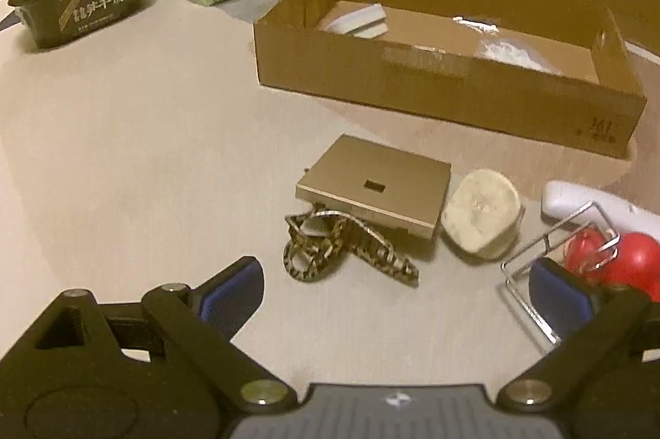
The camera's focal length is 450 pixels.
<question>After a left-right mirror of this image, would the cream round plug sit in the right or left half?</question>
<answer>left</answer>
<question>Going by the picture, should the white remote be shifted right or left to make it less off-centre?</question>
<answer>left</answer>
<question>Picture this frame reflected across its horizontal center line. On which side of the red toy, right or left, does the cream round plug land?</question>
<answer>left</answer>
<question>Rotating the image by a half turn, which half holds the white remote, left or right?</question>
<answer>left</answer>
